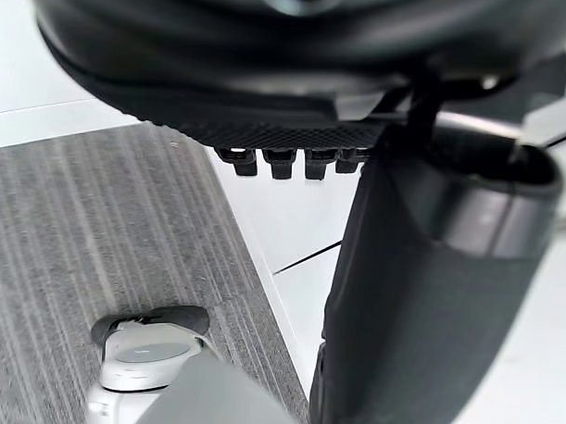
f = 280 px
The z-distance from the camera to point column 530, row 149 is 0.047 m.
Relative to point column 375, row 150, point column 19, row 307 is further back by 0.437 m.
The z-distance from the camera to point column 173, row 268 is 0.582 m.
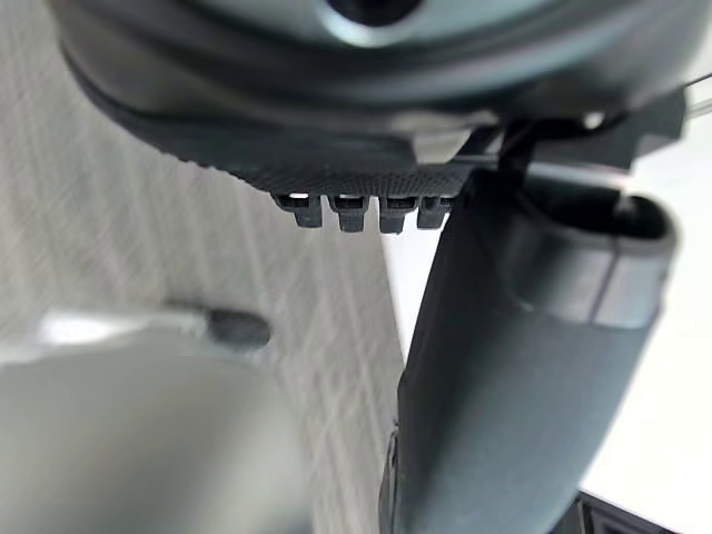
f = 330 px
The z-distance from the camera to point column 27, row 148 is 0.462 m.
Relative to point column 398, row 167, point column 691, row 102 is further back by 0.195 m.
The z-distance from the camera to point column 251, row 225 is 0.588 m.
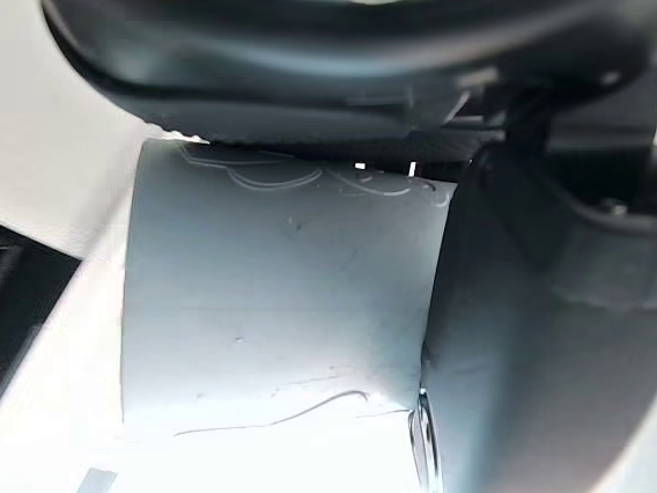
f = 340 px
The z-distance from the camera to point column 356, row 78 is 0.048 m.
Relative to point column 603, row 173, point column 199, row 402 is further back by 0.023 m.
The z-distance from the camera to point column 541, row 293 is 0.043 m.
